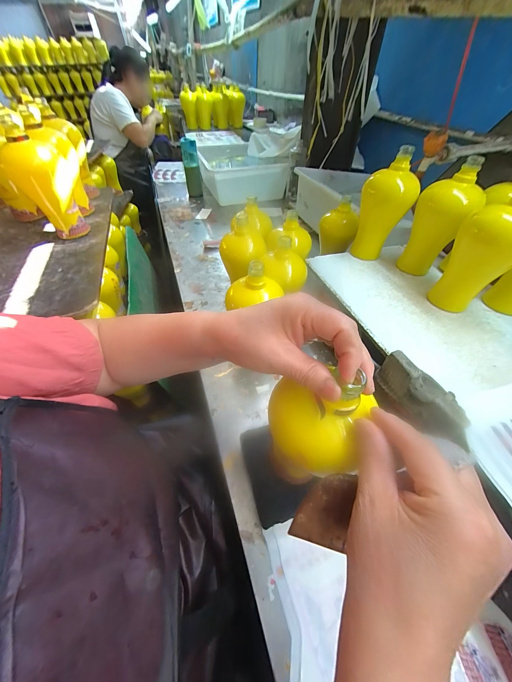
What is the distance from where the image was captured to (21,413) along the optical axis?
0.194 meters

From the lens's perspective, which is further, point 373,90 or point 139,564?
point 373,90

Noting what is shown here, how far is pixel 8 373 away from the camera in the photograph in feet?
0.671

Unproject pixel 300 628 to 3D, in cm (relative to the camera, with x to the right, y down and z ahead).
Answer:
(5.1, 32.9, 27.5)

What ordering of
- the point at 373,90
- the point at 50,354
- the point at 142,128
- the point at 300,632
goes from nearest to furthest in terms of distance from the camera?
1. the point at 50,354
2. the point at 300,632
3. the point at 373,90
4. the point at 142,128

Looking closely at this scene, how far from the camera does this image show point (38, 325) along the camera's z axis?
24.8 centimetres

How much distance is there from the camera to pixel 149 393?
0.714 meters

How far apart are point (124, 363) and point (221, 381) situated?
0.217m

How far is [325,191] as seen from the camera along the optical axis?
766 millimetres

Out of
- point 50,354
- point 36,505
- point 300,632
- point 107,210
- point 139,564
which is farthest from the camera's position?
point 107,210

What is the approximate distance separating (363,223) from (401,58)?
0.840 metres

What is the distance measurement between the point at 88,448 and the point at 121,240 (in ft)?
2.243

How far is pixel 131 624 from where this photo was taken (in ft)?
0.551

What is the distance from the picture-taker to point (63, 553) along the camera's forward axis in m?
0.160

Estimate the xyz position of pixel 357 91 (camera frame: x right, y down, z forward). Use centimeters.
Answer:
(30.4, -74.5, 71.9)

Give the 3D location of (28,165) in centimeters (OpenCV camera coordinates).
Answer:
(-41.2, -31.8, 43.6)

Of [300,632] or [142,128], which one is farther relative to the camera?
[142,128]

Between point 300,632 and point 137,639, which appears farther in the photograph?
point 300,632

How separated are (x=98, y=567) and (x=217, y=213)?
3.594 ft

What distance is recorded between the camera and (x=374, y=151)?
103.7 cm

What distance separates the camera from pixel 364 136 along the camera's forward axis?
1.016m

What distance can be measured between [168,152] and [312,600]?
186.6cm

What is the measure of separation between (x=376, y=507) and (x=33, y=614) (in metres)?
0.207
